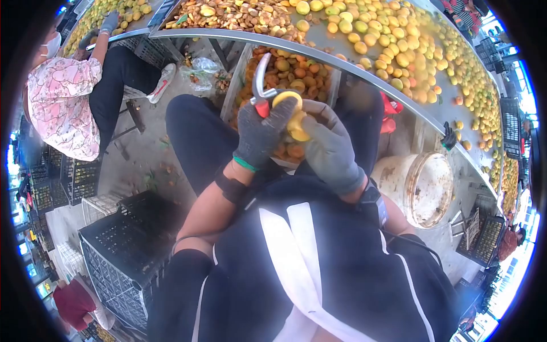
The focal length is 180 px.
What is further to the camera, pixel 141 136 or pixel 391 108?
pixel 141 136

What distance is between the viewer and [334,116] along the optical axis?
0.806 ft

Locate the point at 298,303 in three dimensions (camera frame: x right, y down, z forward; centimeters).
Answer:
(1.8, 10.9, 11.4)

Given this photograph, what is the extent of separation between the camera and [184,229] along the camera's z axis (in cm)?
27.4

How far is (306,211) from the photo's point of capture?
0.778ft

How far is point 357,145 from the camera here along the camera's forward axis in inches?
14.06

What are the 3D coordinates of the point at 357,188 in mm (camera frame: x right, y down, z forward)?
(125, 27, 252)

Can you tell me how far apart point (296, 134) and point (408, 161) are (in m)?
0.594

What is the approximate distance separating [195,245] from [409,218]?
2.266 ft

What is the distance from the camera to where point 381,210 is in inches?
8.57

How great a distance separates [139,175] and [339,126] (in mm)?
1014

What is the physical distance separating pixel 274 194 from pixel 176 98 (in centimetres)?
31.6

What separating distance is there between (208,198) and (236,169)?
72mm

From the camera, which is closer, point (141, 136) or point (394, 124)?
point (394, 124)

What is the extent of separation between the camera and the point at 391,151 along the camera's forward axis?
81.2cm

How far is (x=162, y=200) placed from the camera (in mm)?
797

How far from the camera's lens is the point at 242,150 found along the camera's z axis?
0.263 m

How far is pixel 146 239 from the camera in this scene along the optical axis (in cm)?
49.8

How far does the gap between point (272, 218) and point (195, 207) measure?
0.152m

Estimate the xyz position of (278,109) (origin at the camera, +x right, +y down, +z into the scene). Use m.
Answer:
(0.002, -0.081, 0.220)
